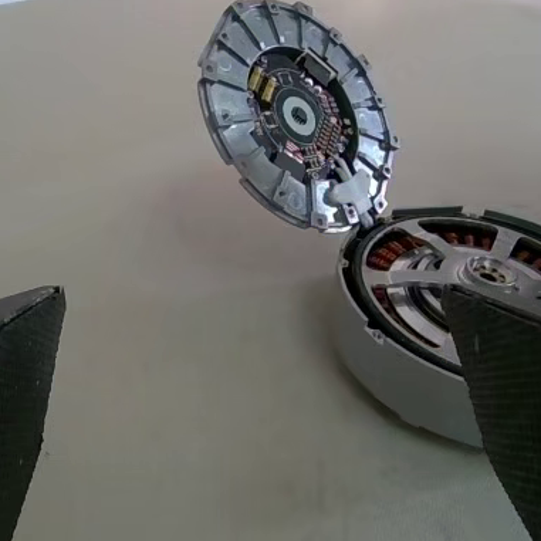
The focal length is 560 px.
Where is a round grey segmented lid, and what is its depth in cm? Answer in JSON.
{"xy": [291, 104], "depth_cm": 20.1}
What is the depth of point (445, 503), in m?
0.15
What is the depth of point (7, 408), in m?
0.07
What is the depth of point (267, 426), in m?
0.17
